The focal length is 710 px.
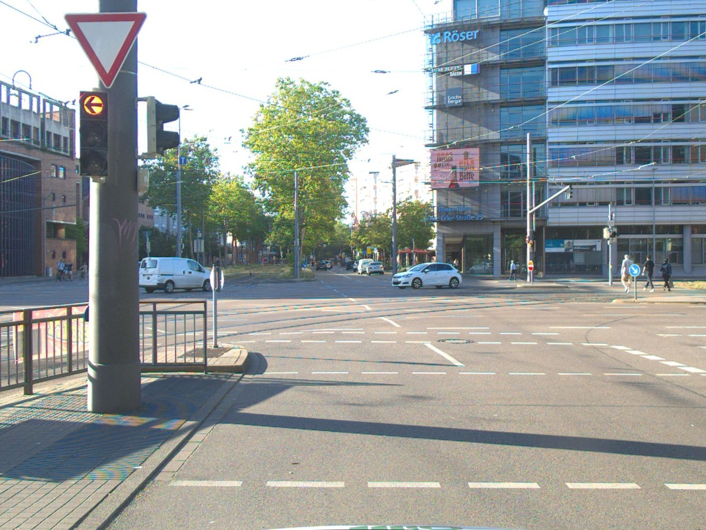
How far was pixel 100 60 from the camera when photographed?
729 centimetres

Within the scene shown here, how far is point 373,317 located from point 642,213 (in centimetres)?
4542

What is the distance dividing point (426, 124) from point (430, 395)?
5736 centimetres

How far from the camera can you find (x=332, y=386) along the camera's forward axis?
898cm

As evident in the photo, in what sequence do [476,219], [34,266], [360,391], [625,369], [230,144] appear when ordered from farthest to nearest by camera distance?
[34,266], [476,219], [230,144], [625,369], [360,391]

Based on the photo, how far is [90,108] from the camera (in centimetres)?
704

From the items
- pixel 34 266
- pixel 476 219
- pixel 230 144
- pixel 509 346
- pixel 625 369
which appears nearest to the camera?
pixel 625 369

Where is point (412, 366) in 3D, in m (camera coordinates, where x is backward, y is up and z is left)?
(-10.71, -1.45, -0.90)

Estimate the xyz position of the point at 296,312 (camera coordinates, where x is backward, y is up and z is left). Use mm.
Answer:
(-22200, -1405, 1756)

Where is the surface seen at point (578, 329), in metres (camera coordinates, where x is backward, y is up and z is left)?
(-16.40, -1.42, -5.22)

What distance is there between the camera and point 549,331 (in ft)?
52.7

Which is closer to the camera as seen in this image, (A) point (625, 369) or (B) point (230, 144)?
(A) point (625, 369)

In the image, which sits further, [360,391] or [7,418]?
[360,391]

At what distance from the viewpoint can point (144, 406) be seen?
7.65m

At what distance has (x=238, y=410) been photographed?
756 centimetres

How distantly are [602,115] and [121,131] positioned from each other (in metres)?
58.0

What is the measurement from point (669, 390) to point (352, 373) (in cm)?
410

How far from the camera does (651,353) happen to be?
12463 mm

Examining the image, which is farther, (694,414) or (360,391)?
(360,391)

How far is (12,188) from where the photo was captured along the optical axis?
73219mm

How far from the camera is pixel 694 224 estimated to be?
196 feet

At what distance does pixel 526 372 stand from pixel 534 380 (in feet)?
1.98

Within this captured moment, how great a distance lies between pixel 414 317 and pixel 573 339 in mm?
5936
